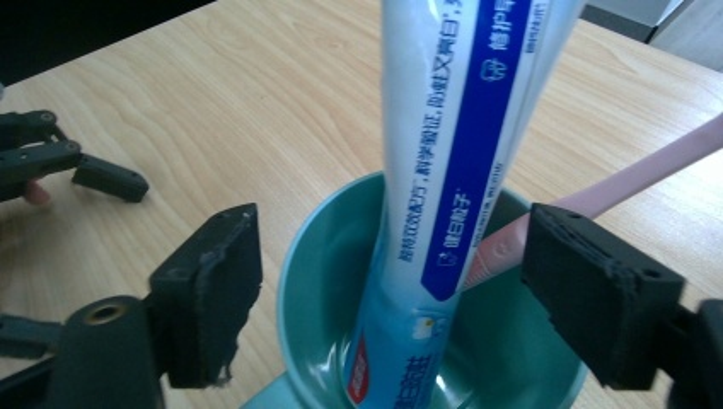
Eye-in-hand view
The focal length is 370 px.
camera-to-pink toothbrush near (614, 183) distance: 8.4 centimeters
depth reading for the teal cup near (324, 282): 14.1 centimeters
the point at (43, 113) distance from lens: 22.0 centimeters
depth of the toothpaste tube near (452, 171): 8.8 centimeters
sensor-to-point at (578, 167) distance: 25.4 centimeters
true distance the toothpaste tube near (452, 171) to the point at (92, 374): 7.6 centimeters
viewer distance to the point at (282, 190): 25.4 centimeters
